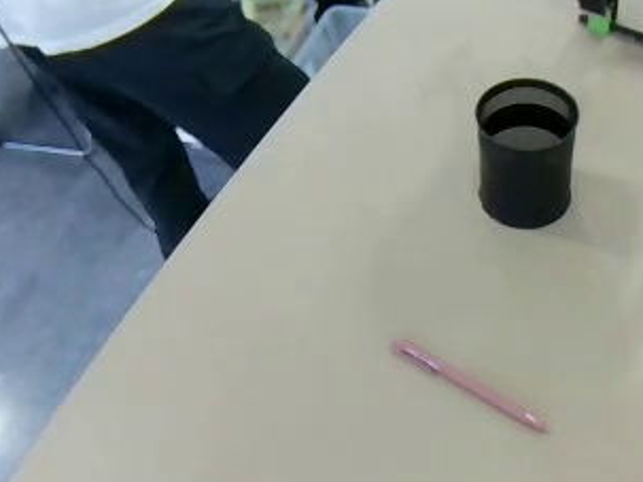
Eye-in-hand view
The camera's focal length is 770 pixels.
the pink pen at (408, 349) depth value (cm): 60.8
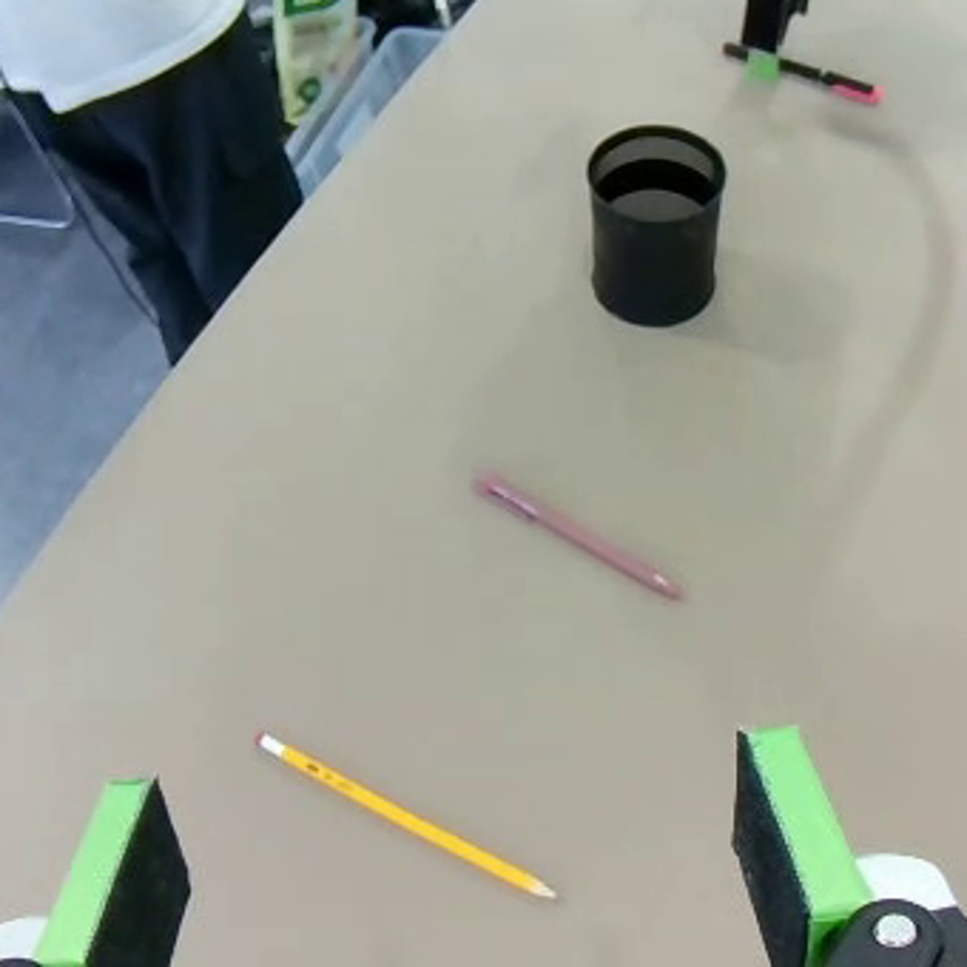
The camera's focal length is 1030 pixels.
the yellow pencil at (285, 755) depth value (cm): 54.5
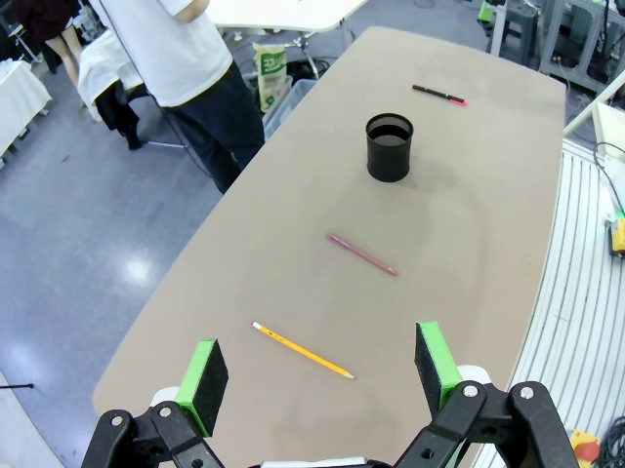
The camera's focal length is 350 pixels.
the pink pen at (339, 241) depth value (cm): 60.3
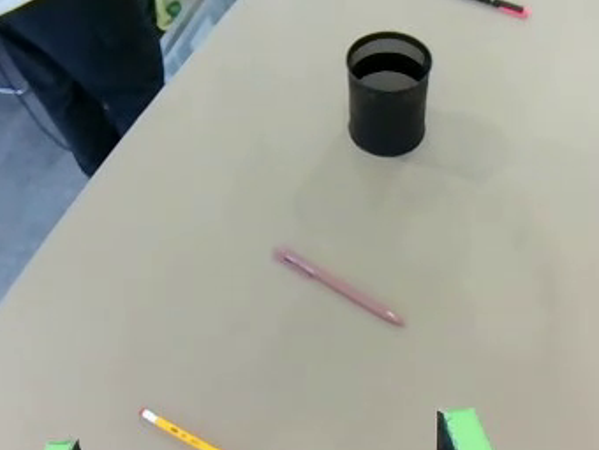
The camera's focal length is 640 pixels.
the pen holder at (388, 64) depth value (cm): 62.1
